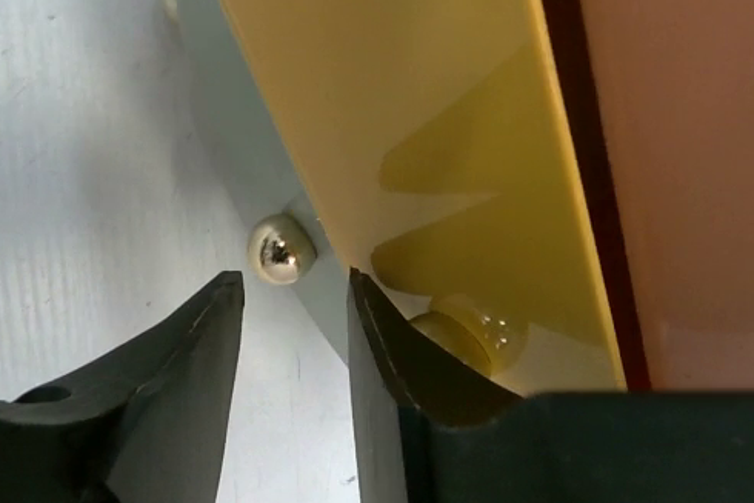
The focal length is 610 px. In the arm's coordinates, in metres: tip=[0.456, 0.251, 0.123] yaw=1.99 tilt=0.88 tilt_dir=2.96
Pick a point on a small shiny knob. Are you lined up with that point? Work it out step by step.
Small shiny knob: pixel (282, 251)
Going straight down, the gripper lands at: (154, 218)
Error right in the image ≈ 0.018 m
Error up in the image ≈ -0.001 m
Image right, in the arm's axes = (cos(yaw), sin(yaw)) = (cos(1.99), sin(1.99)) = (-0.407, 0.913)
Image up, in the arm's axes = (-sin(yaw), cos(yaw)) = (-0.913, -0.407)
Move = error right · image right + error up · image up = 0.018 · (-0.407, 0.913) + (-0.001) · (-0.913, -0.407) = (-0.006, 0.017) m
Target = tip + move = (0.456, 0.251) + (-0.006, 0.017) = (0.450, 0.268) m
Length of the move = √((-0.006)² + 0.017²) = 0.018 m
Lined up (within 0.02 m)? 0.018 < 0.02, so yes
